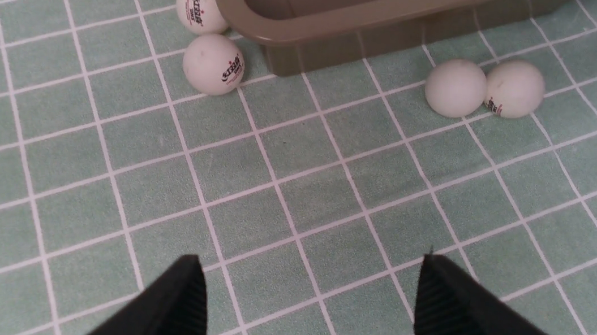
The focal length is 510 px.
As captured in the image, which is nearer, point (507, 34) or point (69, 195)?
point (69, 195)

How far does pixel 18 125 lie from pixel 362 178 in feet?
0.737

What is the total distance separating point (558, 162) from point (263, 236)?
0.691 ft

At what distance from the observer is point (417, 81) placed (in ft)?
1.218

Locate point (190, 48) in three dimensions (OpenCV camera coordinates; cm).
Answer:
(-7.0, -7.8, 33.4)

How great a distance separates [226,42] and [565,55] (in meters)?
0.259

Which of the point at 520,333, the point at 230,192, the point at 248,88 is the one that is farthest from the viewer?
the point at 248,88

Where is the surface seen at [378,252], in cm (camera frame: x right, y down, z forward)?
(5.0, 5.3, 31.8)

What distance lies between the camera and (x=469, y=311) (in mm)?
89

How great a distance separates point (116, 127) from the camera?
33.6 cm

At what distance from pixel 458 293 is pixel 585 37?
15.15 inches

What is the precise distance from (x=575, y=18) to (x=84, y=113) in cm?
37.9

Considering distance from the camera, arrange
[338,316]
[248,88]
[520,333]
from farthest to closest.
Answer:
[248,88] → [338,316] → [520,333]

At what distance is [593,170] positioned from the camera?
13.97 inches

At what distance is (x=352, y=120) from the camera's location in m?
0.353

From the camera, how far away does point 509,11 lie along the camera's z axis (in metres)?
0.365

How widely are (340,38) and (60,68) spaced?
191mm

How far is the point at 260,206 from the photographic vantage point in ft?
1.060

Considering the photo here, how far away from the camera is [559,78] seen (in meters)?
0.383

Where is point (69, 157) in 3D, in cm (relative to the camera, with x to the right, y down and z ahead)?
(-14.5, -0.6, 32.5)

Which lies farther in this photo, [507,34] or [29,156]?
[507,34]

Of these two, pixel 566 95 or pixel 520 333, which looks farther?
pixel 566 95

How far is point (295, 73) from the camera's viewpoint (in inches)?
14.19
